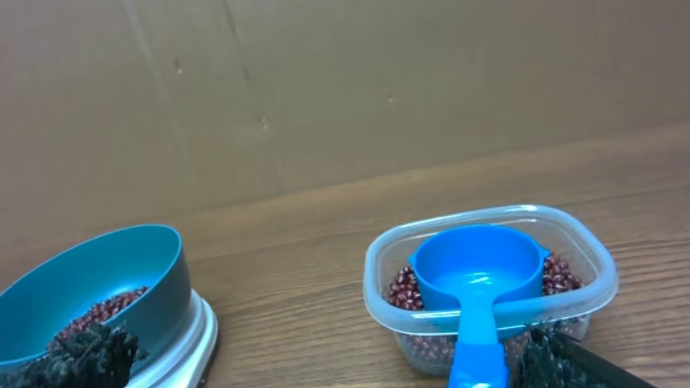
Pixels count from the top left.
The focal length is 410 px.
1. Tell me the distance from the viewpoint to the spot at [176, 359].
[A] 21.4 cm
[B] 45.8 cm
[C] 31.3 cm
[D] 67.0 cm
[C] 31.3 cm
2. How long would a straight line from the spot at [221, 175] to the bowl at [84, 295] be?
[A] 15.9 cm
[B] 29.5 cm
[B] 29.5 cm
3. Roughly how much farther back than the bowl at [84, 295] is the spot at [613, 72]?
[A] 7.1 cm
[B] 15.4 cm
[B] 15.4 cm
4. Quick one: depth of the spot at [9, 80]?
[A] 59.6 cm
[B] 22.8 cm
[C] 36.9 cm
[A] 59.6 cm
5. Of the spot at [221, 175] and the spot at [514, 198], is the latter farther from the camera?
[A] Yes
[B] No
[B] No
